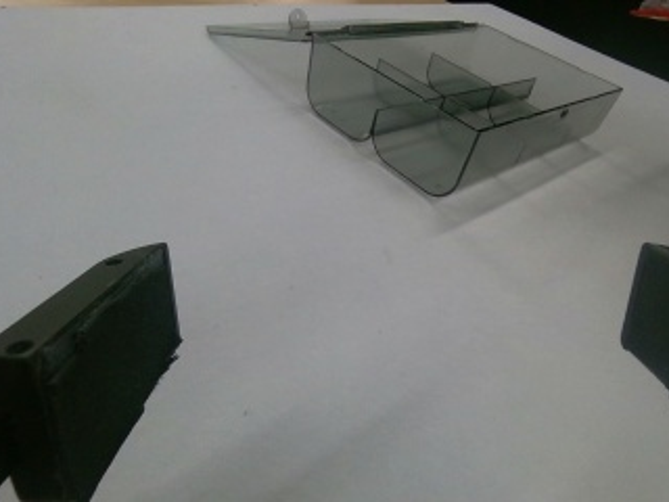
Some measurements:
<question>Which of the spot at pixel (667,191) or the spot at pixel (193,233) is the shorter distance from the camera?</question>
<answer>spot at pixel (193,233)</answer>
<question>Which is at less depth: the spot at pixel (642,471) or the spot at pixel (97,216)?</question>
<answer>spot at pixel (642,471)</answer>
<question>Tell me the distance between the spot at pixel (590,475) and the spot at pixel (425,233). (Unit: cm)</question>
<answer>11.7</answer>
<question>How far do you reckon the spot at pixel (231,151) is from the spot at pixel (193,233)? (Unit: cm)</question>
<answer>6.7</answer>
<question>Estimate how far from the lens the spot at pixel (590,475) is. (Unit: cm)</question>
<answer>13.9</answer>
